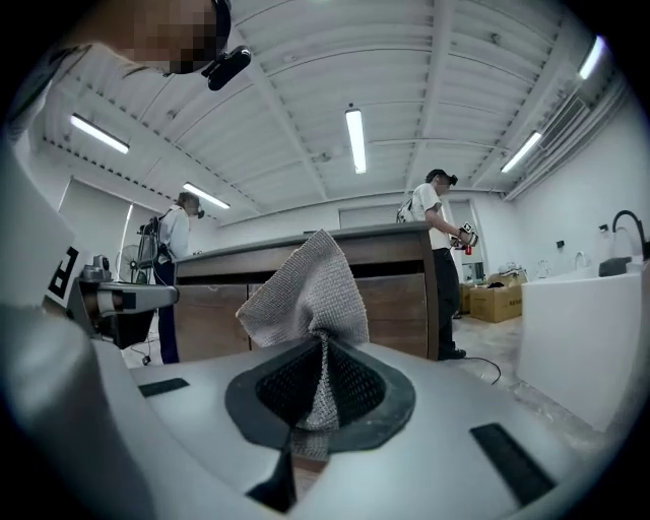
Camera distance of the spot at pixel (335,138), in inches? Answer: 79.2
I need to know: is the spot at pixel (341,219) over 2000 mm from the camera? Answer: Yes.
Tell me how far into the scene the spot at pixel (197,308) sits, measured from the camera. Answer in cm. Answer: 36.6
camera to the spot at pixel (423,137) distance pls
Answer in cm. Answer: 166.3
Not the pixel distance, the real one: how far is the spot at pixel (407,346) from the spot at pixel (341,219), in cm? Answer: 361.8
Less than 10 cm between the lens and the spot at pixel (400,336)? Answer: No.
